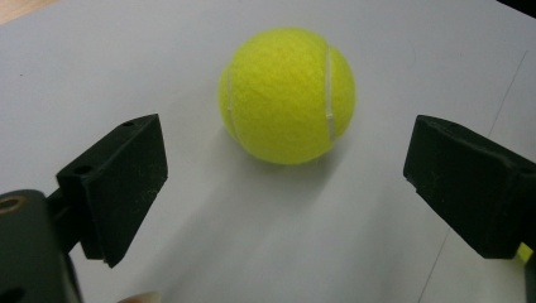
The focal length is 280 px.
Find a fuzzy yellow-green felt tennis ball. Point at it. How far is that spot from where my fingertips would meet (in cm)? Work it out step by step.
Where the fingertips would meet: at (280, 139), depth ≈ 10.8 cm
Fuzzy yellow-green felt tennis ball: at (287, 95), depth ≈ 10.7 cm
Ahead = object depth - fingertip depth = 10.7 - 10.8 = -0.1 cm
Right of the fingertips ≈ 0.3 cm
Down from the fingertips ≈ -1.7 cm
Total distance = √(ahead² + right² + down²) = √((-0.1)² + 0.3² + (-1.7)²) = 1.7 cm
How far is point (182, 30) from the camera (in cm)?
20.0
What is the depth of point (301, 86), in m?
0.107
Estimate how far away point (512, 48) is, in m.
0.242
